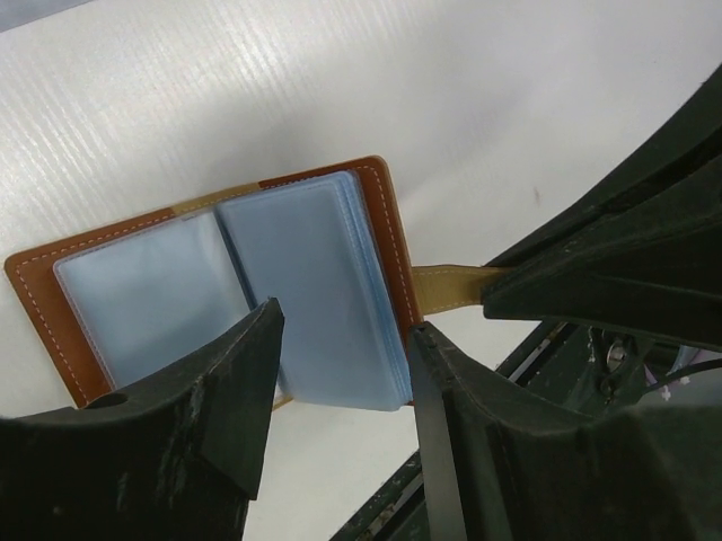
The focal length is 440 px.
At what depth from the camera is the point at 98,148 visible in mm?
161

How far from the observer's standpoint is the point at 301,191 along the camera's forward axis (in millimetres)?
155

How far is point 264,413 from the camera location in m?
0.120

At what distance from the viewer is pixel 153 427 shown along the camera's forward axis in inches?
2.48

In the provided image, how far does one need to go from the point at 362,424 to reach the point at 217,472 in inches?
6.70

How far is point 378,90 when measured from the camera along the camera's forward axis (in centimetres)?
22.4

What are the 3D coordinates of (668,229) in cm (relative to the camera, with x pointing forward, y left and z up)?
(10.9, -7.6, 1.2)

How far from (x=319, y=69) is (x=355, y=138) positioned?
0.035 m

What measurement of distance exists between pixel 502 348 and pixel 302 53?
22.1cm

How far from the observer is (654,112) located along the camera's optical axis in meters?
0.380

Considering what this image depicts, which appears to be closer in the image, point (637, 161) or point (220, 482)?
point (220, 482)

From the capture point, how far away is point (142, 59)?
0.165 meters

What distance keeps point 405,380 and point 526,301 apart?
0.055 m

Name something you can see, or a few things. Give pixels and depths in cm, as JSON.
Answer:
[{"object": "card holder", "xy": [306, 272], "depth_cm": 16.9}]

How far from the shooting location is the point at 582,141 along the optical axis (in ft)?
1.067

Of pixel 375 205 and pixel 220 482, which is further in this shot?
pixel 375 205

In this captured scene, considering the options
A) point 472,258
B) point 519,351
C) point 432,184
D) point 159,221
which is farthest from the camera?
point 519,351

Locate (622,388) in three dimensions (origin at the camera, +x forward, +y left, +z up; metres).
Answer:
(0.394, -0.232, -0.101)
